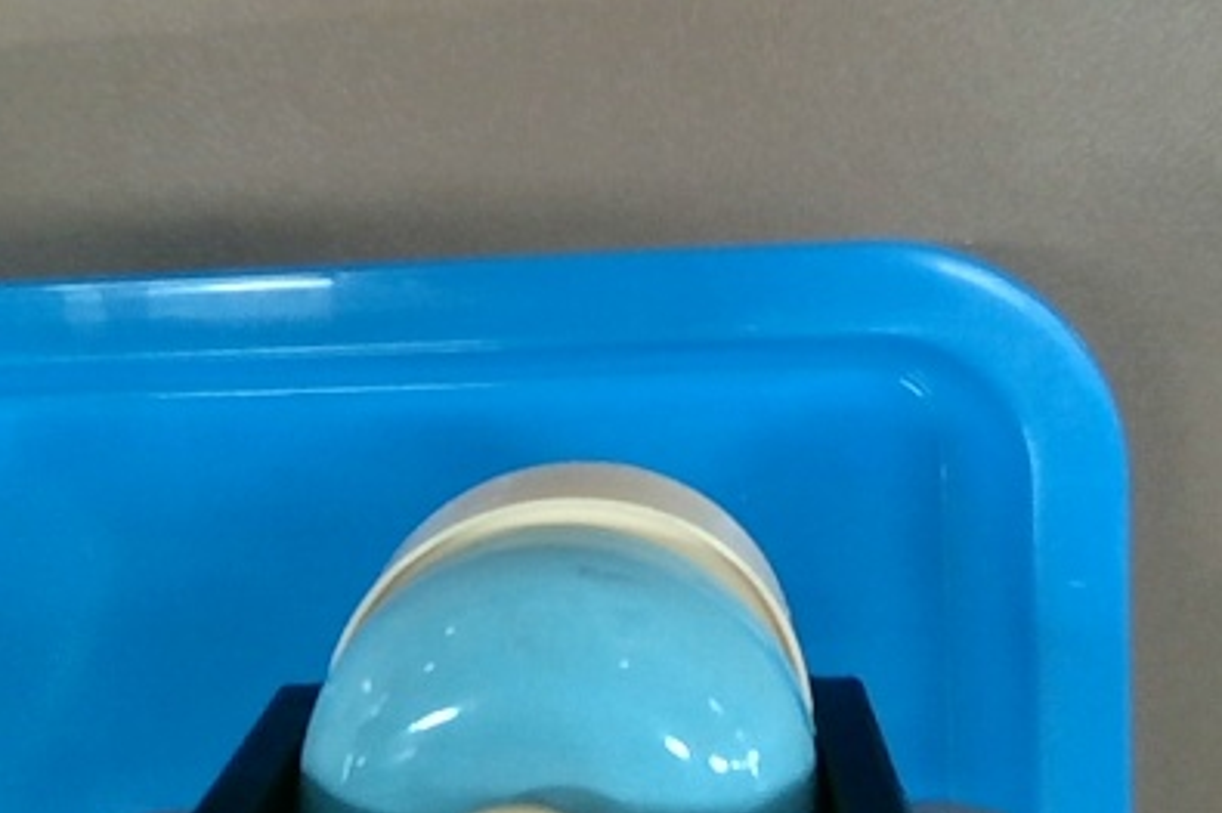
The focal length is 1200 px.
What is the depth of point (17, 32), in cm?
22.1
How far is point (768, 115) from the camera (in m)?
0.206
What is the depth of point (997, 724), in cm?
19.5
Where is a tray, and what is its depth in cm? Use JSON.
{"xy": [1075, 474], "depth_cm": 17.5}
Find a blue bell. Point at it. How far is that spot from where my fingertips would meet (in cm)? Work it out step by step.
Where the fingertips would meet: pixel (568, 730), depth ≈ 16.4 cm
Blue bell: pixel (573, 693), depth ≈ 11.9 cm
Ahead = object depth − fingertip depth = 11.9 − 16.4 = -4.5 cm
Right of the fingertips ≈ 0.4 cm
Down from the fingertips ≈ -2.0 cm
Straight-line distance = √(ahead² + right² + down²) = √((-4.5)² + 0.4² + (-2.0)²) = 4.9 cm
